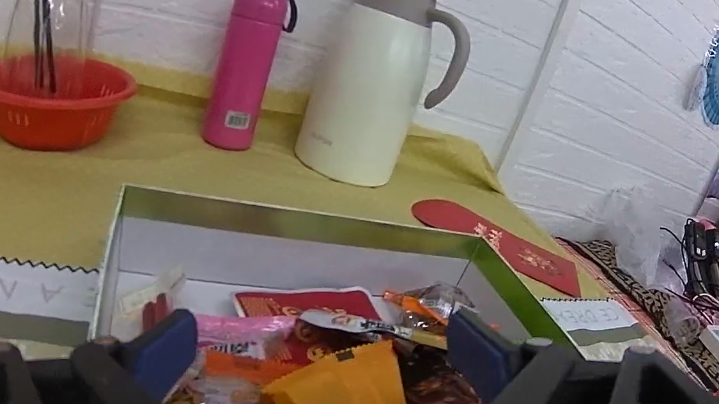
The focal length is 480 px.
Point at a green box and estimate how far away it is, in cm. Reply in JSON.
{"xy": [516, 282], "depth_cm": 33.4}
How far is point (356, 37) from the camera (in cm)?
53.4
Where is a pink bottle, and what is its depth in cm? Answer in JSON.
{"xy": [248, 64], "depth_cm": 52.7}
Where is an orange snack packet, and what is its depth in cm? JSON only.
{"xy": [347, 400], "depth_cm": 20.3}
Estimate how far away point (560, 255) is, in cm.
59.1
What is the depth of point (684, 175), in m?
1.020
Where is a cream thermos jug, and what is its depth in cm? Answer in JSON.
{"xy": [376, 80], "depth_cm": 54.0}
